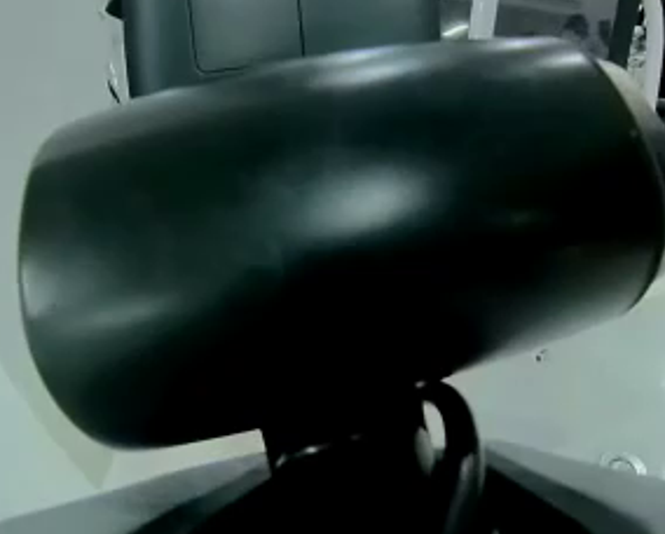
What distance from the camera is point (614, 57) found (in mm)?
484

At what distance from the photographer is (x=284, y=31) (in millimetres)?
464

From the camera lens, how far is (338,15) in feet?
1.542

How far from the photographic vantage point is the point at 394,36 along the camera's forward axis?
1.651ft

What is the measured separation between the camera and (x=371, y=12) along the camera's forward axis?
18.89 inches

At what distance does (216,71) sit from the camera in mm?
472

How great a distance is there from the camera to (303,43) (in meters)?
0.477

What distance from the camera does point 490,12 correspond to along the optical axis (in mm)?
191
